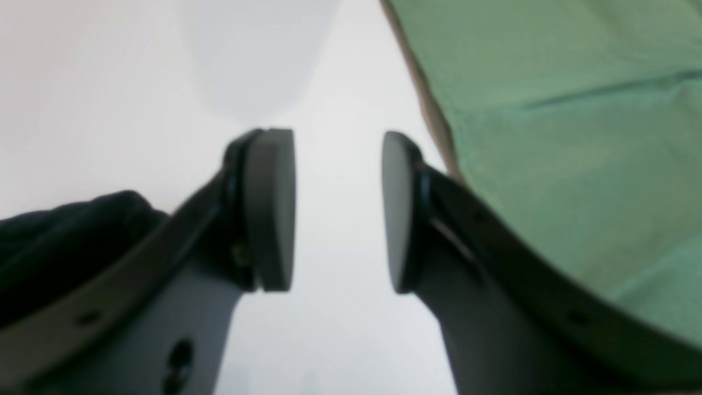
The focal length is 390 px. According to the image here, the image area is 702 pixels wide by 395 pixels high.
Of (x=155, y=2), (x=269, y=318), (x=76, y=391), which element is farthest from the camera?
(x=155, y=2)

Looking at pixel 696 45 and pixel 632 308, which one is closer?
pixel 632 308

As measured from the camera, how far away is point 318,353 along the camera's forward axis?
16.6cm

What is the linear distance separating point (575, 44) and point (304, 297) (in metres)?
0.258

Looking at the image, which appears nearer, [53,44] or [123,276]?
[123,276]

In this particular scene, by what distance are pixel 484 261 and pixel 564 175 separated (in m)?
0.188

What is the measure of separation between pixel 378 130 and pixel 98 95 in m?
0.153

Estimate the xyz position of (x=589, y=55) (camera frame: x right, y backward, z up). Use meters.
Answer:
(0.166, -0.272, 0.099)

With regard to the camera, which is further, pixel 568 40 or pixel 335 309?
pixel 568 40

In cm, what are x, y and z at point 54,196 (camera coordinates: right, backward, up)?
(-13.8, -17.2, 0.1)

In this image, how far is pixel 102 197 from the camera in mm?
170

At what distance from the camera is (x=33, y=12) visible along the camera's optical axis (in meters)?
0.212

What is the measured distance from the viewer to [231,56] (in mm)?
225

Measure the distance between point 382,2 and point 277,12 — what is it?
3.01 inches

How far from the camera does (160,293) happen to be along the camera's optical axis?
6.2 cm

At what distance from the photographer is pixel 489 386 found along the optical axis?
72 mm

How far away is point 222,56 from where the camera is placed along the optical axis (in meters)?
0.224

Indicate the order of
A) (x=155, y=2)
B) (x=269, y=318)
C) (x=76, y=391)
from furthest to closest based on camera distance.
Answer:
(x=155, y=2) > (x=269, y=318) > (x=76, y=391)

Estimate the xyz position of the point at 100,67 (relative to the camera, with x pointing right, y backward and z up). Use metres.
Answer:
(-0.139, -0.205, 0.072)

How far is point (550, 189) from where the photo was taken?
0.221 m

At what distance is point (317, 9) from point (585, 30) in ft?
0.646

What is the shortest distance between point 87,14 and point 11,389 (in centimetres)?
25.0

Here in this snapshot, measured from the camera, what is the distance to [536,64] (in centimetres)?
26.2
